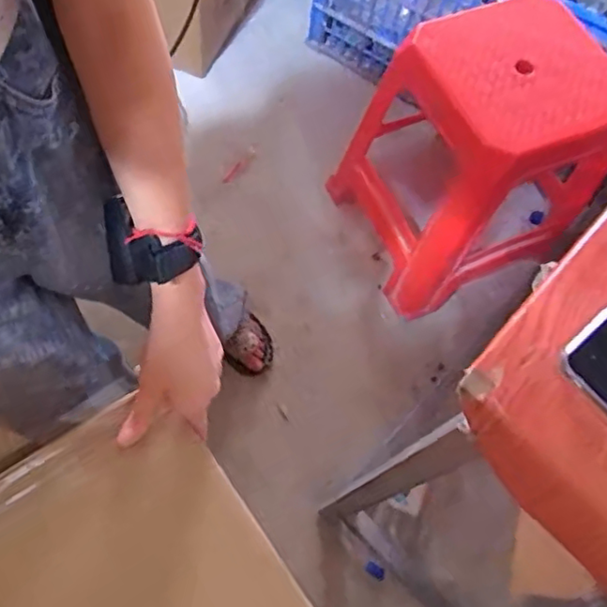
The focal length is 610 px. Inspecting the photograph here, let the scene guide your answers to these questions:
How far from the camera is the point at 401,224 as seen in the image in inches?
47.95

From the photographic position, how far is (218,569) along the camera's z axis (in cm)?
46.3

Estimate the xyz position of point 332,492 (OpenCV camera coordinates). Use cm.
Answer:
(4.6, 33.8, 115.8)

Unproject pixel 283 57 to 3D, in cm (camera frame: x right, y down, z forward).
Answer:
(-5.8, -66.2, 159.0)

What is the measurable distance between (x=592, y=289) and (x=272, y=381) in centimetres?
83.7

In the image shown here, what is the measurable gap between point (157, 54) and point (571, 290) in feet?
1.188

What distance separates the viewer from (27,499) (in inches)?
18.72

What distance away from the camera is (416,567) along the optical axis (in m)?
1.067

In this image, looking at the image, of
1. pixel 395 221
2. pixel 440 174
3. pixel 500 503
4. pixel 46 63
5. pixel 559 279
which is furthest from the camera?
pixel 440 174

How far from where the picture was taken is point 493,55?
980 millimetres

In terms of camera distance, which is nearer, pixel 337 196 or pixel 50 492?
pixel 50 492

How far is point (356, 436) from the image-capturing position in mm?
1198

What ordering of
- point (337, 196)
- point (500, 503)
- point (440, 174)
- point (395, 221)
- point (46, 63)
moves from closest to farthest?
point (46, 63)
point (500, 503)
point (395, 221)
point (337, 196)
point (440, 174)

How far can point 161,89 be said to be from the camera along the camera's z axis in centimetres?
36.0

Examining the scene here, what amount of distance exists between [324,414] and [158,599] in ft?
2.588

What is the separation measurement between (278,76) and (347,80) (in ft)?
0.665

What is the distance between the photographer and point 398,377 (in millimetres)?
1227

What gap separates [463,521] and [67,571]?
70.6 centimetres

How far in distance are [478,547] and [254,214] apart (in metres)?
0.826

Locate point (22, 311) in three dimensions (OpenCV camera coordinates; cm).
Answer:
(-25.2, 0.6, 52.6)

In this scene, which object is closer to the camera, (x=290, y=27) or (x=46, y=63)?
(x=46, y=63)

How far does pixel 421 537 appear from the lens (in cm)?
106.5

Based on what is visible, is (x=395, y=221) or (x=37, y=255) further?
(x=395, y=221)
